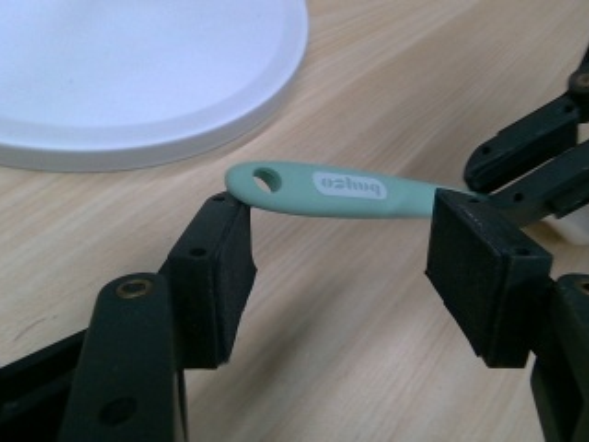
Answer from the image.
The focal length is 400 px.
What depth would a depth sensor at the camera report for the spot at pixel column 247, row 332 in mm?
around 138mm
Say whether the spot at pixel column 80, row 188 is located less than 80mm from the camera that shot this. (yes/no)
no
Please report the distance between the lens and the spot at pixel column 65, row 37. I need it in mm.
around 168mm
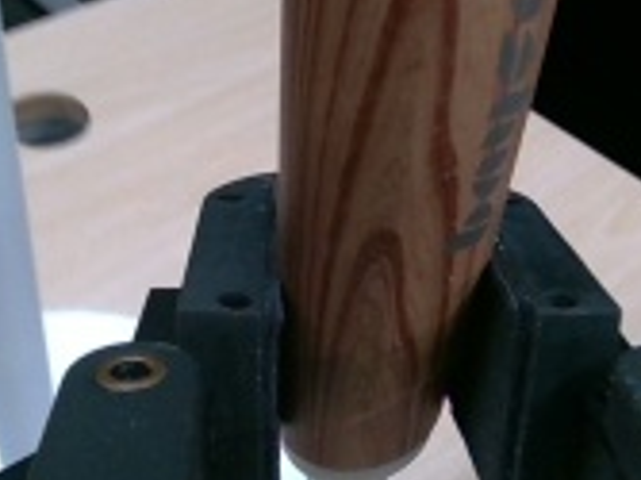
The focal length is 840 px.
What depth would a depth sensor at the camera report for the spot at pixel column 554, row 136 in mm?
around 529mm
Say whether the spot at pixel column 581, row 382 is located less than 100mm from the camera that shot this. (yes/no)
yes
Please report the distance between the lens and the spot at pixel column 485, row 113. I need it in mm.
around 76mm
